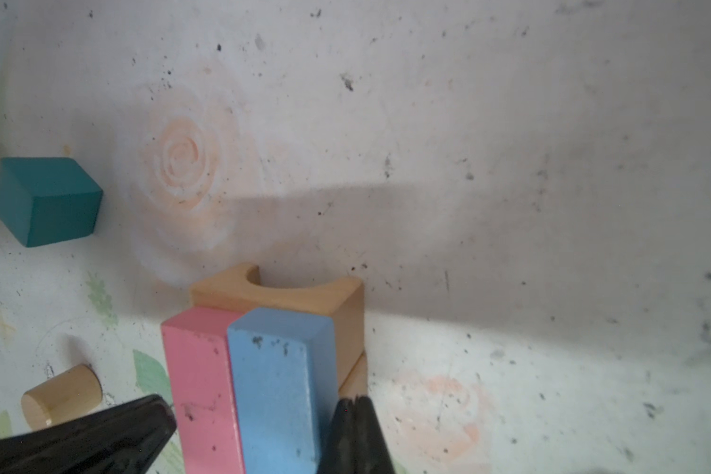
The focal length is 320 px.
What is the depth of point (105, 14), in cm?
14.6
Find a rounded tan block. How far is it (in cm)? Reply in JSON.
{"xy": [65, 397], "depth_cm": 19.6}
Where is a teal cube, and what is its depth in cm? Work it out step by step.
Pixel: (46, 193)
Edge pixels: (48, 157), (48, 243)
Size in pixels = 243 - 157 = 86 px
Physical size ≈ 4.2 cm
Depth = focal length · physical size / size in pixels = 320 · 4.2 / 86 = 15.6 cm
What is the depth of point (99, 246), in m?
0.18
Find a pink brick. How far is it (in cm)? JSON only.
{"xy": [194, 332], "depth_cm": 9.8}
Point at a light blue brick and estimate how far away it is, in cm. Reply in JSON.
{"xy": [279, 342], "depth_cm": 8.7}
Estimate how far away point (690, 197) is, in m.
0.08
